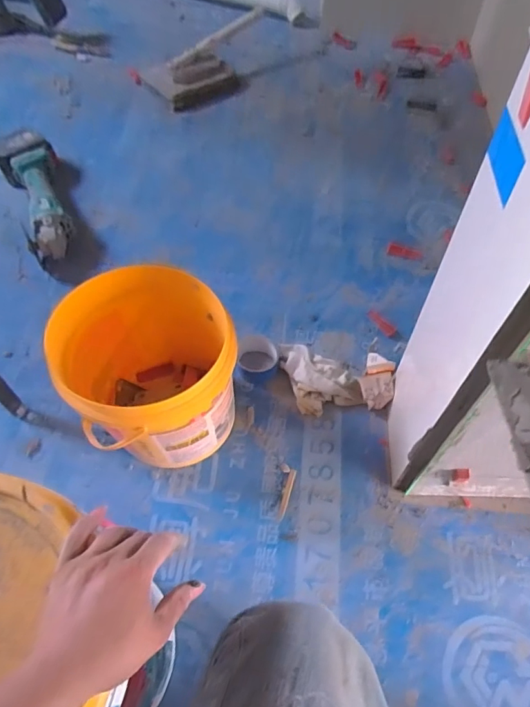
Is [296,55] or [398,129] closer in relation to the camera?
[398,129]

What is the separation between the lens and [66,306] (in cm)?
67.8

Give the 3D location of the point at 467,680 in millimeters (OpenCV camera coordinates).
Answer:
(297, 482, 564)

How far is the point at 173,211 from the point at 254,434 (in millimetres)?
583

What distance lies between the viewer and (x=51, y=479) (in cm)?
74.4

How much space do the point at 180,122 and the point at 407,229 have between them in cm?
66.7

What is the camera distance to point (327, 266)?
3.431 feet

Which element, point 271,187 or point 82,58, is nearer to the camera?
point 271,187

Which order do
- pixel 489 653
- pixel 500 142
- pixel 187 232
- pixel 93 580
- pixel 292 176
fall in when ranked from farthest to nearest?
1. pixel 292 176
2. pixel 187 232
3. pixel 489 653
4. pixel 500 142
5. pixel 93 580

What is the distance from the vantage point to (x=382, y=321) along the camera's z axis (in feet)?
3.125

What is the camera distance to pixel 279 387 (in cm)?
86.0

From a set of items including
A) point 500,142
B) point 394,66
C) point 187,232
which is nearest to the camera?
point 500,142

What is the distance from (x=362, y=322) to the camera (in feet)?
3.136

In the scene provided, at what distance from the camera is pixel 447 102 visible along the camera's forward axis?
137.9cm

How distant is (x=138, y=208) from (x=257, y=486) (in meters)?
0.708

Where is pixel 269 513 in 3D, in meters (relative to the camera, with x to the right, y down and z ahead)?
(0.011, 0.269, 0.724)

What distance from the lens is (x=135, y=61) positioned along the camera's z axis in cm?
152.9

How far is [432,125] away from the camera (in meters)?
1.335

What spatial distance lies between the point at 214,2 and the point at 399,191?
102.1 centimetres

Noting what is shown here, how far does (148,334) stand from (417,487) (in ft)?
1.715

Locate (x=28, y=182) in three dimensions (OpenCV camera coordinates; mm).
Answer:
(-502, -353, 1155)

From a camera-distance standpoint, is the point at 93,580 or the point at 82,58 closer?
the point at 93,580

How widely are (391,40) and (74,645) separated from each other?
1803 millimetres
